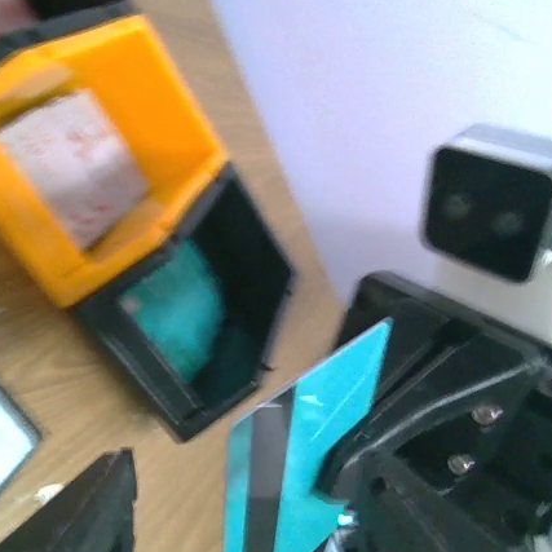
Going 4 centimeters along the direction the fingers point: short of the teal credit card still? True or false?
False.

left/right + up/down from the tool axis to the teal credit card
(Unit: centimetres)
Right 0.9 centimeters, then down 3.5 centimeters.

